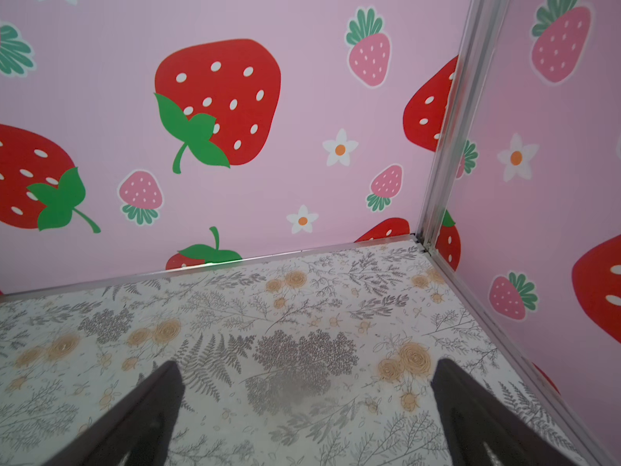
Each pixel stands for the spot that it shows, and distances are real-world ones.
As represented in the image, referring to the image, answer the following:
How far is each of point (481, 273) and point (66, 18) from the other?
697 mm

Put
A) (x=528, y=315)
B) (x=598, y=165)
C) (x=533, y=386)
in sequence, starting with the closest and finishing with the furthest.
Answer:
(x=598, y=165) < (x=533, y=386) < (x=528, y=315)

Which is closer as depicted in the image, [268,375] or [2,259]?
[268,375]

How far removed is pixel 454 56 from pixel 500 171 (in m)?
0.19

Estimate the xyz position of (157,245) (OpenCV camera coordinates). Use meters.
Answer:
(-0.294, 0.022, 0.499)

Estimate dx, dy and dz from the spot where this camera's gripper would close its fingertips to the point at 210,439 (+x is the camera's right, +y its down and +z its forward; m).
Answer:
(-0.113, 0.168, 0.201)

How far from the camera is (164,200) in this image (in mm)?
455

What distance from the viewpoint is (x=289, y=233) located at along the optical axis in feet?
1.76

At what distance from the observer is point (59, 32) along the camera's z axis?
1.033ft

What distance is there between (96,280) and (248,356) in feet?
1.22

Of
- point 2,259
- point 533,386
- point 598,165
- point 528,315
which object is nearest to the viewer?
point 598,165

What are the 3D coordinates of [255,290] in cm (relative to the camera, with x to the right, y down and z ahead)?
(-9.9, 9.5, 46.4)

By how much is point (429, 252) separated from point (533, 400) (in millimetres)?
281

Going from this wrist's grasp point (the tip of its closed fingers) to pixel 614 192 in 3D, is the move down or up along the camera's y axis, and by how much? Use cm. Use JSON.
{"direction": "up", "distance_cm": 8.9}

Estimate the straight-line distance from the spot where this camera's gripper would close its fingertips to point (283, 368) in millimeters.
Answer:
290

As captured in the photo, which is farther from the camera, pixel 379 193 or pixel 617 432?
pixel 379 193

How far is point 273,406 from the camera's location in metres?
0.32

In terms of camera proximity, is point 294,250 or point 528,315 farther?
point 294,250

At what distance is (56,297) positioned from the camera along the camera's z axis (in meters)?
0.46

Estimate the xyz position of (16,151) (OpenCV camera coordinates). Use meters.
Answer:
(-0.430, -0.111, 0.374)

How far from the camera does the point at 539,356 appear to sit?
383 millimetres

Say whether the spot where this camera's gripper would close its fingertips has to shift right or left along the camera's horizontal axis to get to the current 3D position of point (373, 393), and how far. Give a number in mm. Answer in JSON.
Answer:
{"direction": "right", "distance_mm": 79}

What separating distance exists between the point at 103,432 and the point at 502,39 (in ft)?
1.79

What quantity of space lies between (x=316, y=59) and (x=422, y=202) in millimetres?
340

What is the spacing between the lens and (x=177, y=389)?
95 millimetres

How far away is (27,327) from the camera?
0.41 meters

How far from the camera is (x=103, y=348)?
0.39 metres
